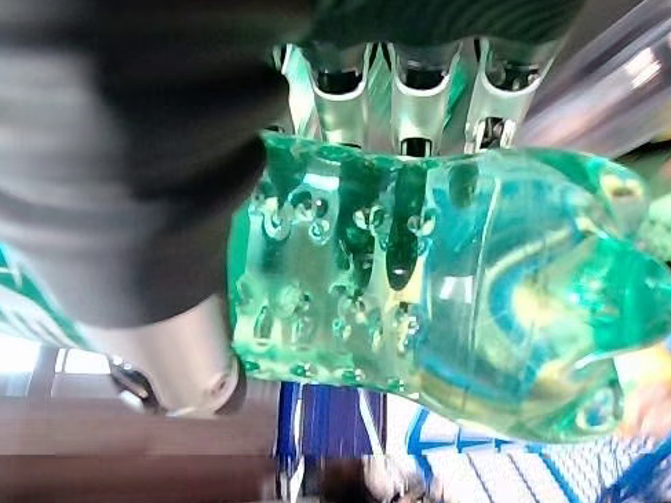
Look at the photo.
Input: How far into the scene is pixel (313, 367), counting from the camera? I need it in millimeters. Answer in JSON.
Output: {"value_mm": 110}
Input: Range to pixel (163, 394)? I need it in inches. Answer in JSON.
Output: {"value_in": 3.6}
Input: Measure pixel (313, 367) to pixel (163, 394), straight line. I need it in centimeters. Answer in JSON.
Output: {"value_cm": 3.6}
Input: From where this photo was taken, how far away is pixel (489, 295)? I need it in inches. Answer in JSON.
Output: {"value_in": 3.8}
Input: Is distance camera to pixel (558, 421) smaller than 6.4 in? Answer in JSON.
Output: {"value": true}
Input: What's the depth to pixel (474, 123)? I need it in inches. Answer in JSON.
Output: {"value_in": 5.9}
